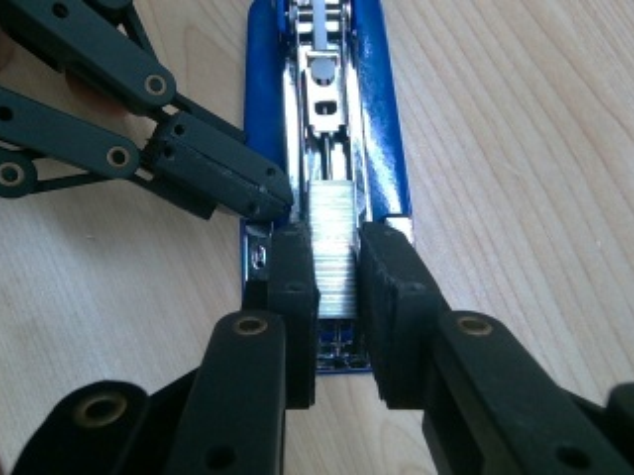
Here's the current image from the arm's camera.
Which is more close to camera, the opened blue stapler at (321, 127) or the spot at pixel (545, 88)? the opened blue stapler at (321, 127)
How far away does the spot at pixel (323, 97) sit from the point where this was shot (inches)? approx. 5.0 in
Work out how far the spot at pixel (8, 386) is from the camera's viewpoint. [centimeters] approx. 14.0 cm
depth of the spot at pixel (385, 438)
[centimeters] approx. 14.2 cm
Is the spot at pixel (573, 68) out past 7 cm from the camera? yes
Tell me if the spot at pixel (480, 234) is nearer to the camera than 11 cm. no
